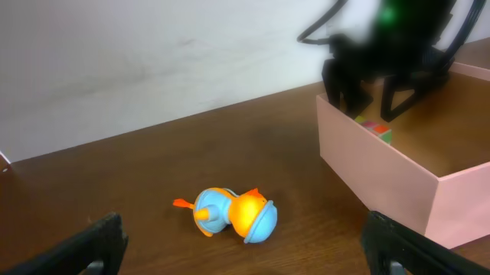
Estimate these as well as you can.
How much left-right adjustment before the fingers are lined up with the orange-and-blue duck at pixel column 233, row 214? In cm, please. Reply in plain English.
1.4 cm left.
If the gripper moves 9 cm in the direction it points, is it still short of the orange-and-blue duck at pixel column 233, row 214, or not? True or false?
True
